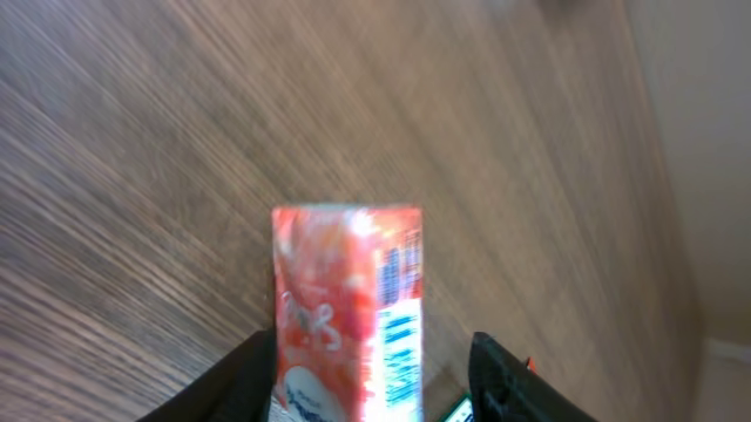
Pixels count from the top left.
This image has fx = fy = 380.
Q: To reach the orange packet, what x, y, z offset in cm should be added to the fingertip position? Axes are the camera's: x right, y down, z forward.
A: (-0.6, -2.5, 0.3)
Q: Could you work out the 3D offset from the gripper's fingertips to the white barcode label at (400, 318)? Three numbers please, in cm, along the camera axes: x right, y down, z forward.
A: (0.8, -0.6, 0.7)
